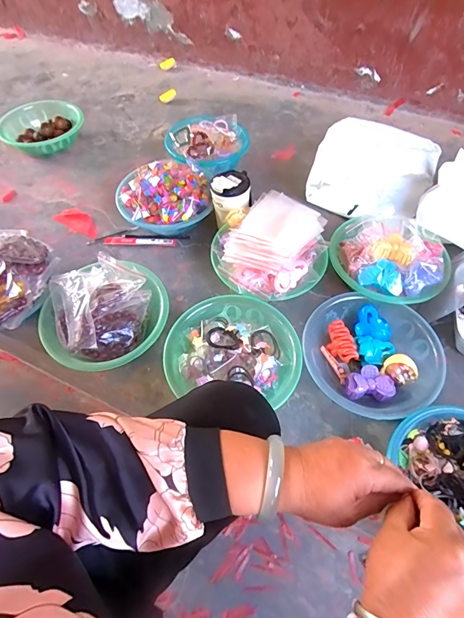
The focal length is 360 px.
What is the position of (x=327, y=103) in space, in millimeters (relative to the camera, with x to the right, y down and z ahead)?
(326, -700, 1221)

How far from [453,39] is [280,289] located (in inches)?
37.38

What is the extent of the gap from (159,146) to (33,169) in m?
0.385

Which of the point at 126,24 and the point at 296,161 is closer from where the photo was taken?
the point at 296,161

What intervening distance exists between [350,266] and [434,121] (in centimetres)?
80.2

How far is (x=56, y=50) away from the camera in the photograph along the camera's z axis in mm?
1597

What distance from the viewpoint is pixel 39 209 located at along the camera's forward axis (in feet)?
3.129

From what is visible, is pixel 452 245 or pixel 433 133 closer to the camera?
pixel 452 245

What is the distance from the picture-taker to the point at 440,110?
45.21 inches

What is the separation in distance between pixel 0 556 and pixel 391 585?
253 millimetres

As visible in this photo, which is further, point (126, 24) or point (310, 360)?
point (126, 24)

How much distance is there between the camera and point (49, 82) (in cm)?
135.9

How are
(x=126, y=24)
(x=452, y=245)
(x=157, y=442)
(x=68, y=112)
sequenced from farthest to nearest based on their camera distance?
1. (x=126, y=24)
2. (x=68, y=112)
3. (x=452, y=245)
4. (x=157, y=442)

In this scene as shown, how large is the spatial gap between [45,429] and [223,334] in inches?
16.24

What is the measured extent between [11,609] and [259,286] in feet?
1.915

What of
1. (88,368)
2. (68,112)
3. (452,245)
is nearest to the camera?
(88,368)

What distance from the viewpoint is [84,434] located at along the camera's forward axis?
309 millimetres

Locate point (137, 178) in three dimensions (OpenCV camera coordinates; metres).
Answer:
(-0.225, -0.309, 0.850)

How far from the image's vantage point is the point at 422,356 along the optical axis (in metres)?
0.659

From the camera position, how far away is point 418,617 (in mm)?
232

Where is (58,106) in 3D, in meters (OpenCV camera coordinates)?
(-0.531, -0.621, 1.101)

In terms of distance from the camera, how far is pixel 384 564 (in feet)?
0.846

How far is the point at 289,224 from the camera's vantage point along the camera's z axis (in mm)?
720
